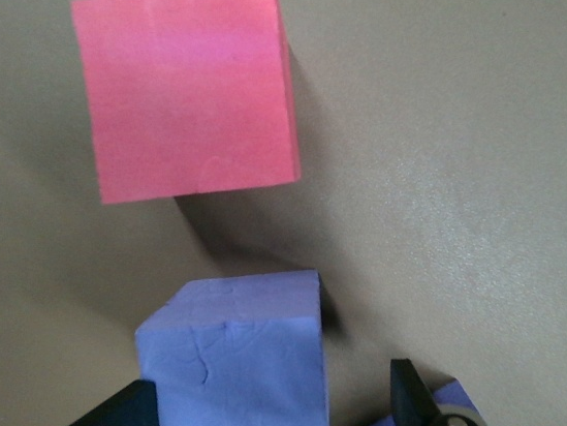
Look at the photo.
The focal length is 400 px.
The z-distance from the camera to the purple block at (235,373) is 0.126 m.
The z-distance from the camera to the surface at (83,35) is 0.117 m.
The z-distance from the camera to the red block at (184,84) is 0.116 m.
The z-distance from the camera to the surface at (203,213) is 0.180 m.
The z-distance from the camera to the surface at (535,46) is 0.163 m.
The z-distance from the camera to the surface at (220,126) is 0.117 m.
